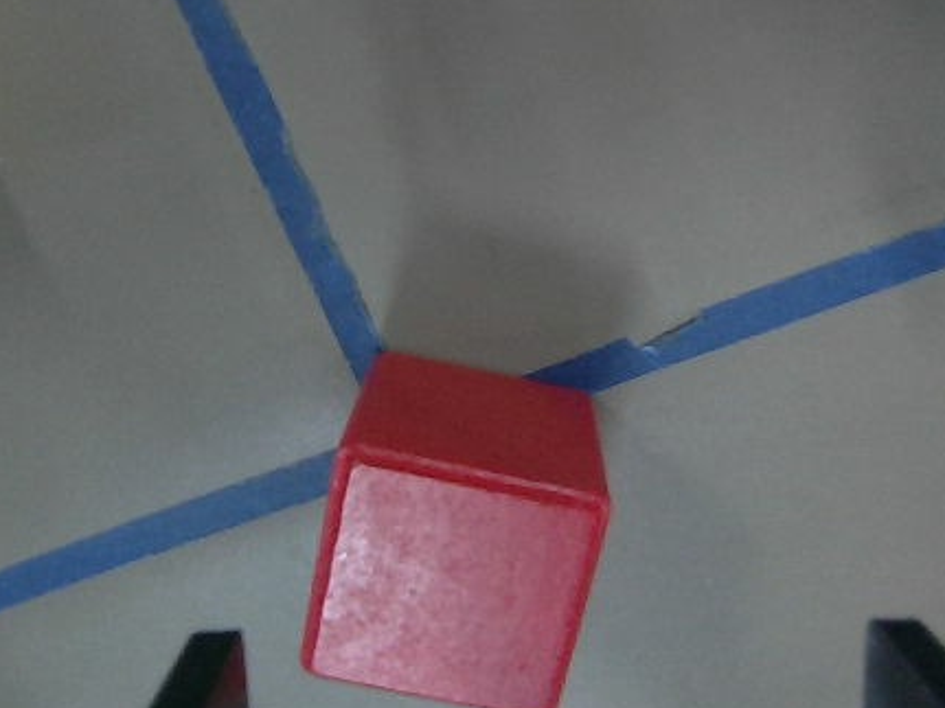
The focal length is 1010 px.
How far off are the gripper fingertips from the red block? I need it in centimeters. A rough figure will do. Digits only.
3

